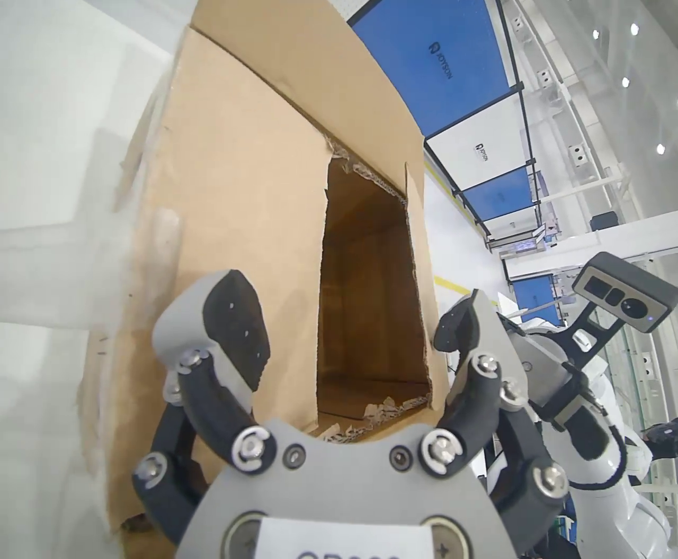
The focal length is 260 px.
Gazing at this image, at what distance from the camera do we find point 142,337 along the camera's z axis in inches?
3.72

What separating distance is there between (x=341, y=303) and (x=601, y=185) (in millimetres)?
6313

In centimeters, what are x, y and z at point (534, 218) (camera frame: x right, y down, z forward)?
(358.9, -116.8, 463.8)

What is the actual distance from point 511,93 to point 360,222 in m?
3.214

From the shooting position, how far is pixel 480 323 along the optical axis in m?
0.097

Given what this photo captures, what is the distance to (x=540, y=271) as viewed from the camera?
17.373 ft

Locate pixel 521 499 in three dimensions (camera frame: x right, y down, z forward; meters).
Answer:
(0.042, 0.053, 0.056)

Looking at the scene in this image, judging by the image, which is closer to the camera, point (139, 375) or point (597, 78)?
point (139, 375)

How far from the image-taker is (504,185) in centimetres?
372.5

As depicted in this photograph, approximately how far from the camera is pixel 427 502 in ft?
0.163

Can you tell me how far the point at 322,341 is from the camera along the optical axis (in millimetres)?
374

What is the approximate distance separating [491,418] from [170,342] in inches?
3.91

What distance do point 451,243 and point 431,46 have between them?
2.126 metres

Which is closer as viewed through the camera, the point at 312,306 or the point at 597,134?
the point at 312,306

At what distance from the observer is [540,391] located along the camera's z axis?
20.0 cm

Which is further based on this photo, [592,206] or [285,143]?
[592,206]

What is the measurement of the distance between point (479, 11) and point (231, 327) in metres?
2.852

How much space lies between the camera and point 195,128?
119mm

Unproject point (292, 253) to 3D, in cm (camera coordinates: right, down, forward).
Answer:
(-3.1, -1.6, 15.2)

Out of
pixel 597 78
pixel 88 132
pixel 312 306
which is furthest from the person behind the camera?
pixel 597 78

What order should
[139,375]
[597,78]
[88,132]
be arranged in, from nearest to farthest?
[139,375]
[88,132]
[597,78]

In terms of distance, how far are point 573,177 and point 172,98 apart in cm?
642.1

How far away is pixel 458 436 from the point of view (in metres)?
0.062
